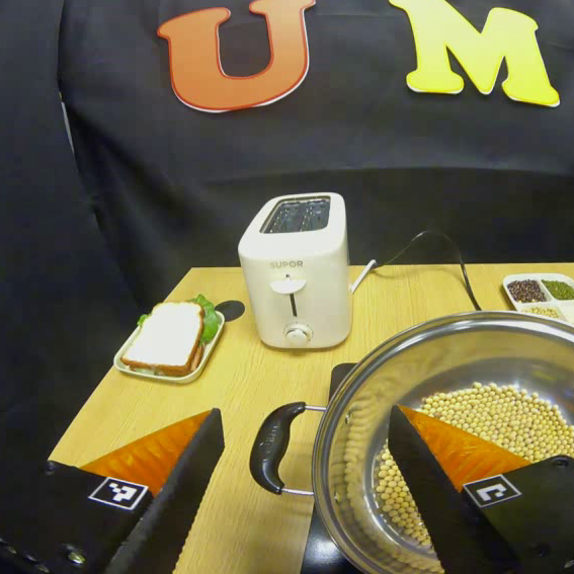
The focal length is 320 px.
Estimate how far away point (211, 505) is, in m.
0.22
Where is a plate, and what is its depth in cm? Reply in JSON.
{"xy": [176, 380], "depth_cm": 35.1}
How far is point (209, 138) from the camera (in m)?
0.54
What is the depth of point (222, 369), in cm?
38.9
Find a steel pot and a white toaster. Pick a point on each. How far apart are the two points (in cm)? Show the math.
Steel pot: pixel (558, 365), depth ≈ 21.5 cm
White toaster: pixel (296, 269), depth ≈ 34.3 cm
Difference in the image plane ≈ 25.4 cm
Depth difference = 34.3 − 21.5 = 12.8 cm
Total distance = √(difference in the image plane² + depth difference²) = √(25.4² + 12.8²) = 28.4 cm
